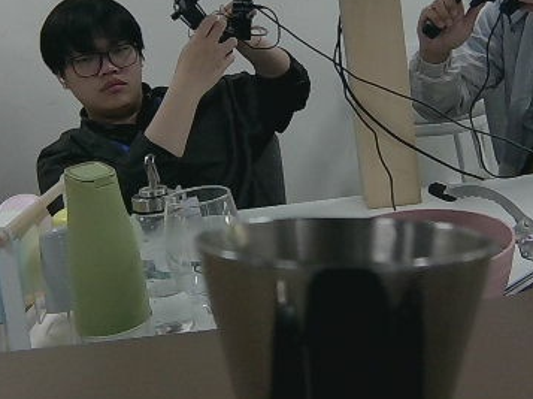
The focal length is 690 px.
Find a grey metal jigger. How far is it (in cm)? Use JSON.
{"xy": [344, 314], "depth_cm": 20.5}
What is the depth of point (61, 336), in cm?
68.0
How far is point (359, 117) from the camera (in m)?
1.151
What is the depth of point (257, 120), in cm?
143.4
